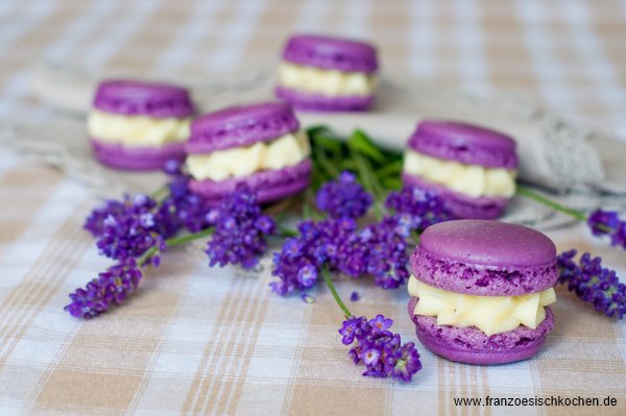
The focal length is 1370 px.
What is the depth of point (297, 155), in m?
0.531
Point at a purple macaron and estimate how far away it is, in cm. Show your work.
Pixel: (483, 276)
Opposite edges: (479, 363), (486, 221)
Size in pixels = sqrt((486 - 479)^2 + (363 - 221)^2) = 142 px
Real size: about 4.4 cm
Depth = focal length * real size / size in pixels = 1370 * 4.4 / 142 = 42.5 cm
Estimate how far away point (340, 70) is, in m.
0.605
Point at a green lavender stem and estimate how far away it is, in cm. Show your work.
Pixel: (173, 244)
Opposite edges: (137, 260), (212, 228)
Size in pixels = sqrt((212 - 137)^2 + (260 - 228)^2) = 82 px
Real size: about 2.9 cm
Depth = focal length * real size / size in pixels = 1370 * 2.9 / 82 = 48.5 cm
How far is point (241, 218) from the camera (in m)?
0.493
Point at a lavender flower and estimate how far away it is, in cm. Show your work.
Pixel: (309, 253)
Opposite edges: (272, 290), (350, 219)
Size in pixels = sqrt((350 - 272)^2 + (290 - 219)^2) = 105 px
Real size: about 3.6 cm
Depth = focal length * real size / size in pixels = 1370 * 3.6 / 105 = 47.0 cm
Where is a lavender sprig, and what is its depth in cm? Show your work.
Pixel: (119, 280)
Opposite edges: (70, 313), (210, 228)
Size in pixels = sqrt((210 - 70)^2 + (313 - 228)^2) = 164 px
Real size: about 5.6 cm
Depth = focal length * real size / size in pixels = 1370 * 5.6 / 164 = 46.8 cm
